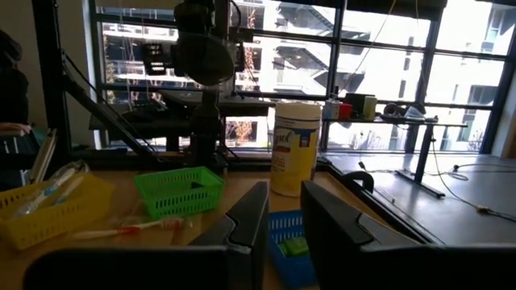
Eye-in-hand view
Direction to move the gripper sideways, toward the blue basket seen at x=294, y=267: right.
In this picture, the blue basket seen at x=294, y=267 is positioned, with respect to the orange basket seen at x=58, y=218, to the right.
Carrying the toothbrush seen at x=169, y=224 to the blue basket seen at x=294, y=267 means a horizontal move to the right in the frame.
For the blue basket seen at x=294, y=267 versus the orange basket seen at x=58, y=218 in the camera frame, the vertical direction is down.
